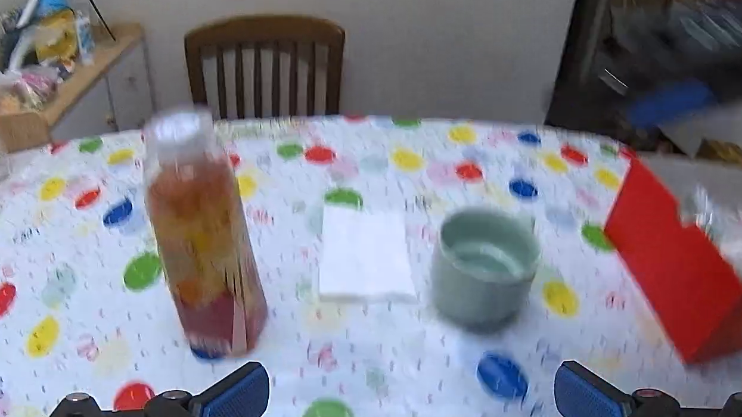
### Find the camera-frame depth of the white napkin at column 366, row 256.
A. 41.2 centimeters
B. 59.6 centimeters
A. 41.2 centimeters

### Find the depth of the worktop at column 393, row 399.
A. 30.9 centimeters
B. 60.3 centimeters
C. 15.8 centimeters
A. 30.9 centimeters

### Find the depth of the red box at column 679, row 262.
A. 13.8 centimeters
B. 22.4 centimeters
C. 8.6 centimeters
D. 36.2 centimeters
D. 36.2 centimeters

